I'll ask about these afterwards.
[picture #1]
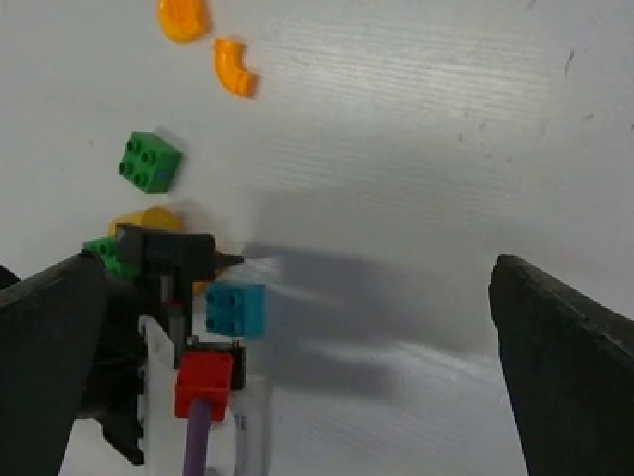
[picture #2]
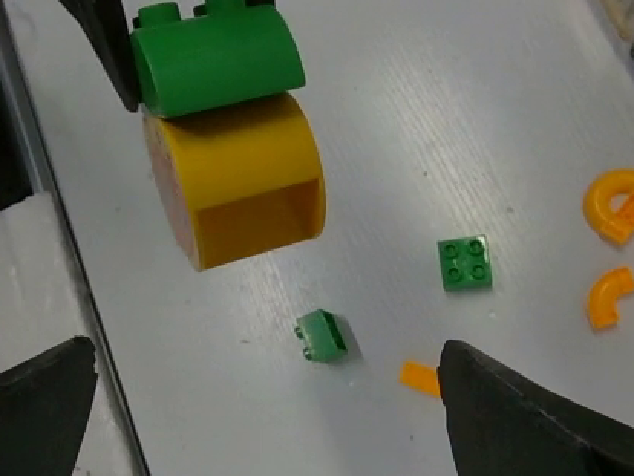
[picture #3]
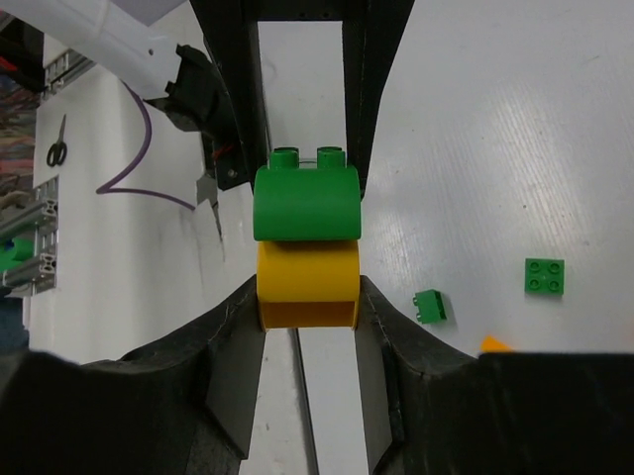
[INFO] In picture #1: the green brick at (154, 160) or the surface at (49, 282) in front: The surface at (49, 282)
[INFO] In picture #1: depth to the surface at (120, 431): 0.32 meters
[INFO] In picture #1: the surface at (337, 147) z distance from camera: 0.39 meters
